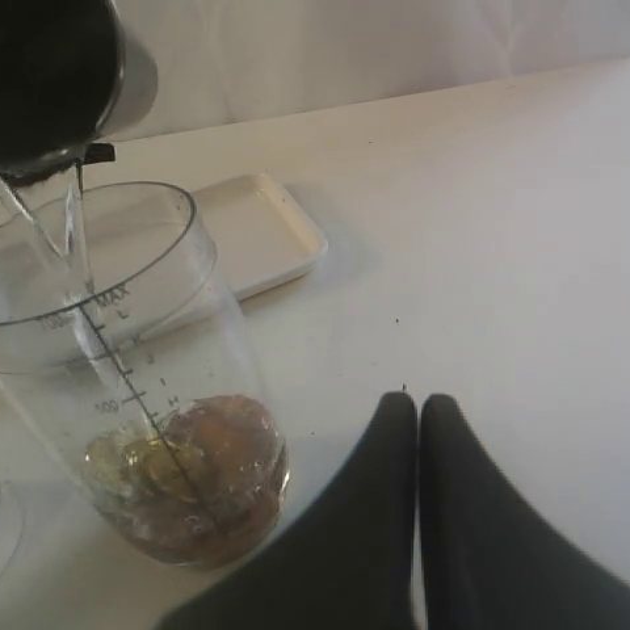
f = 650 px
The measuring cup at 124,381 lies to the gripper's left.
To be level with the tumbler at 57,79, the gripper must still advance 12 cm.
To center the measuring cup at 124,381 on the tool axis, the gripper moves 9 cm left and 3 cm down.
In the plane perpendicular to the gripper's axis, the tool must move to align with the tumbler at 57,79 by 11 cm left and 6 cm up.
